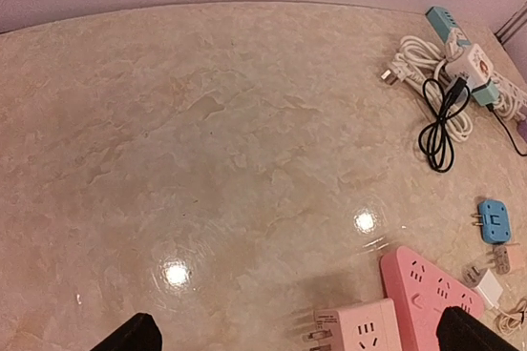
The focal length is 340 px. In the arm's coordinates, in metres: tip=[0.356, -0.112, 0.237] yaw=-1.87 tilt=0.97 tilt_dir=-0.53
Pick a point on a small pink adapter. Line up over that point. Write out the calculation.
Small pink adapter: at (359, 337)
Where the gripper would land: (221, 328)
Offset right in the picture ≈ 0.111 m
Offset up in the picture ≈ -0.011 m
Picture right, in the arm's axes = (cos(yaw), sin(yaw)) = (cos(-1.87), sin(-1.87)) = (-0.295, -0.956)
Picture up, in the arm's axes = (-sin(yaw), cos(yaw)) = (0.956, -0.295)
Move = offset right × picture right + offset up × picture up = 0.111 × (-0.295, -0.956) + (-0.011) × (0.956, -0.295) = (-0.043, -0.103) m
Goal = tip + move = (0.356, -0.112) + (-0.043, -0.103) = (0.313, -0.215) m
Length of the move = √((-0.043)² + (-0.103)²) = 0.112 m
Lined up before moving (within 0.02 m)? 0.112 ≥ 0.02, so no
